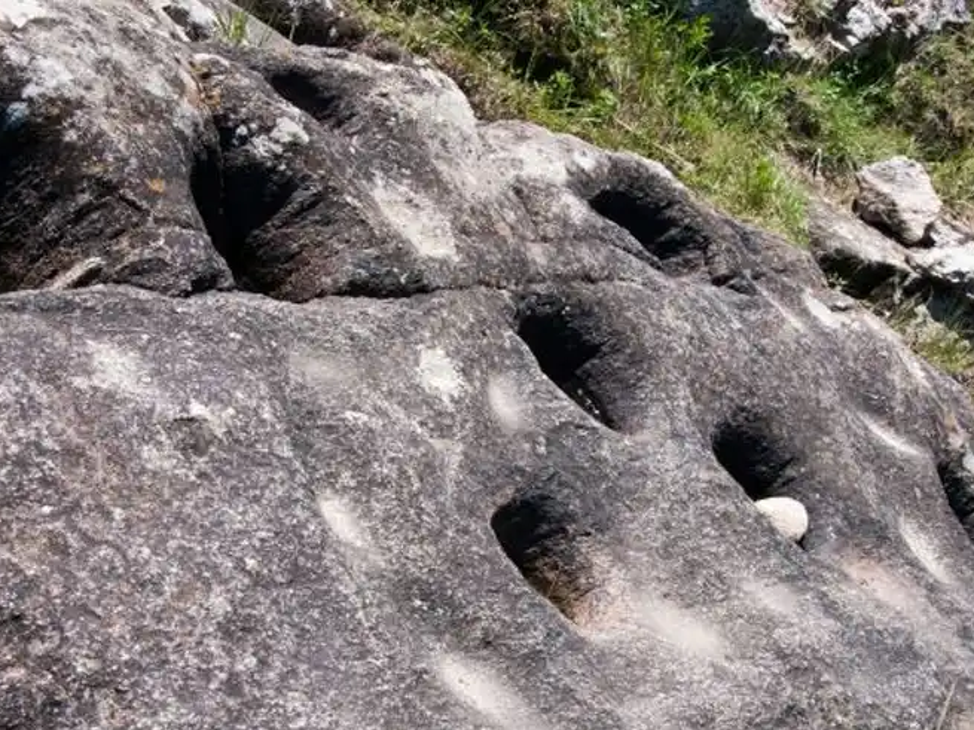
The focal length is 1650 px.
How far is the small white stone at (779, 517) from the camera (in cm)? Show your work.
Edge pixels: (760, 499), (799, 541)
Physical size ≈ 14.9 cm
Size in pixels = √((799 - 760)² + (541 - 499)²) = 57 px
Distance from the camera = focal length × physical size / size in pixels = 1650 × 14.9 / 57 = 431.3 cm
